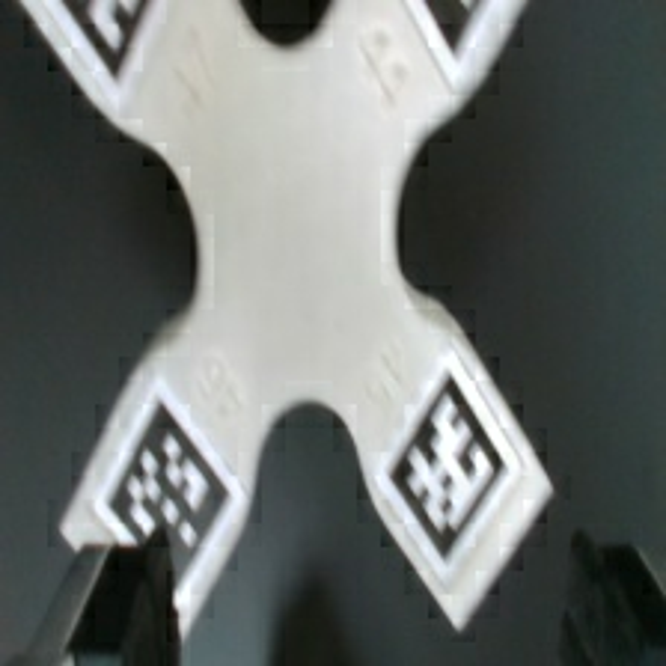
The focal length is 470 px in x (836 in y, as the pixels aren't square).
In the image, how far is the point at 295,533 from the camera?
155 millimetres

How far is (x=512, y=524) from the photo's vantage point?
0.364 feet

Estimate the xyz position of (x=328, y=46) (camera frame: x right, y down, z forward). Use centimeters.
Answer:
(-0.2, -3.0, 8.9)

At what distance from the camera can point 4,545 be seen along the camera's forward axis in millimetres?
152

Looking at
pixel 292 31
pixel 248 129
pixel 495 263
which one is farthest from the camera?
pixel 495 263

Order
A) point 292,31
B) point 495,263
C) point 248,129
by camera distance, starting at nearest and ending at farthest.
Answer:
point 248,129
point 292,31
point 495,263

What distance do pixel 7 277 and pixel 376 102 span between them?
11.3 cm

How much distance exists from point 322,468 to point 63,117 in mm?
93

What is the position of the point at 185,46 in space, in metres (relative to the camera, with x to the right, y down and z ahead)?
(-0.028, -0.029, 0.088)

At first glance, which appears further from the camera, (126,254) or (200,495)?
(126,254)

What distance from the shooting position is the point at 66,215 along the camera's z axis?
0.434ft

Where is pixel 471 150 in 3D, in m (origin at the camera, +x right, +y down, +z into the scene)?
(0.038, -0.028, 0.133)

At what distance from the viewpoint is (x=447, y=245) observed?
0.139 meters

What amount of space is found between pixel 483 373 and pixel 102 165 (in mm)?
105

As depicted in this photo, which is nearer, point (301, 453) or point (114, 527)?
point (114, 527)

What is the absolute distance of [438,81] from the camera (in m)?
0.091

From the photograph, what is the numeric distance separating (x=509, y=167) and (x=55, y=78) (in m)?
0.125

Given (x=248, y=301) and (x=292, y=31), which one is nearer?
(x=248, y=301)

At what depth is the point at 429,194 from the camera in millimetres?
135

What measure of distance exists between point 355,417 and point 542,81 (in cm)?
7.7

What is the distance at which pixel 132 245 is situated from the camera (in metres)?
0.134

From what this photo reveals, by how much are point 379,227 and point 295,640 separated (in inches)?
4.01

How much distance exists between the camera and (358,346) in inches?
3.96
